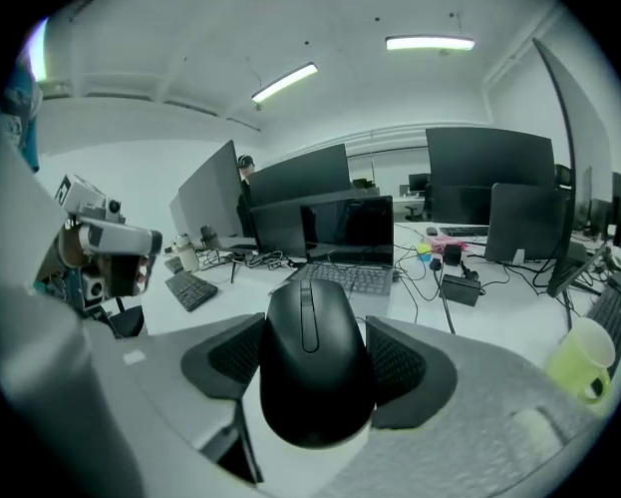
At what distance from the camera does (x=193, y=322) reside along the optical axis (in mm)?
340

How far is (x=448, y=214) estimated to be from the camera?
0.432 metres

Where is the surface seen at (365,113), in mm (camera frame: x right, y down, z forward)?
(983, -2456, 2064)

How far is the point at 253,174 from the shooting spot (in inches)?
32.16

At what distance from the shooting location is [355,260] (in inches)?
18.81

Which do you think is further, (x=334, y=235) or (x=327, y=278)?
(x=334, y=235)

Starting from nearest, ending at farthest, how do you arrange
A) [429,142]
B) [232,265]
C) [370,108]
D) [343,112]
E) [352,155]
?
[429,142], [232,265], [370,108], [343,112], [352,155]

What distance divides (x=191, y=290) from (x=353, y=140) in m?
3.205

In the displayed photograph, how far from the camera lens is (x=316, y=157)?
0.624 metres

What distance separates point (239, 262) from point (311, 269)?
0.408m

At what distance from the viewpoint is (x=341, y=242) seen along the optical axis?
48.5 cm

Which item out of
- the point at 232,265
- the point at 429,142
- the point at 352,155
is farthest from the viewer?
the point at 352,155

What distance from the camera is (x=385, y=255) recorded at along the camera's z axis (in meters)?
0.419

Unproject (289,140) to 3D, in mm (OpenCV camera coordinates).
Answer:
(-488, -2473, 2967)

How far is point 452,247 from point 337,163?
1.761 feet

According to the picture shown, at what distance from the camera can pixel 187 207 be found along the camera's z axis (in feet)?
2.171

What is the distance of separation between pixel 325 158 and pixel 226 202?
1.489 feet

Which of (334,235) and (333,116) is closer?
(334,235)

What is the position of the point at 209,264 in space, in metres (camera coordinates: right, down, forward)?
(-0.563, 0.091, 0.756)

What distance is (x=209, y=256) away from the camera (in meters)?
0.891

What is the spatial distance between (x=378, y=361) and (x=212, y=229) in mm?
701

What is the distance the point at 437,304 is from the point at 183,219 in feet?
4.082

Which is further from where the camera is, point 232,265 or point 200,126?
point 200,126
